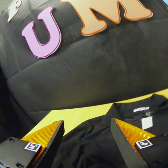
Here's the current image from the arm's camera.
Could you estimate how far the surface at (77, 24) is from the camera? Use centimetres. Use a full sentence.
Seen from the camera, the surface at (77, 24) lies at a depth of 37.7 centimetres.
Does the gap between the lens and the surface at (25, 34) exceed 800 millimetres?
No
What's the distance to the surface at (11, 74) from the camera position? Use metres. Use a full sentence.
The surface at (11, 74) is at a depth of 0.594 metres.
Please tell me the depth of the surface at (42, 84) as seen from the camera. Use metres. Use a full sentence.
The surface at (42, 84) is at a depth of 0.584 metres.
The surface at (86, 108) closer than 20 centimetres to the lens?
No
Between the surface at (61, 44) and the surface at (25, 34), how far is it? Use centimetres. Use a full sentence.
The actual distance between the surface at (25, 34) and the surface at (61, 44) is close to 27.8 centimetres.
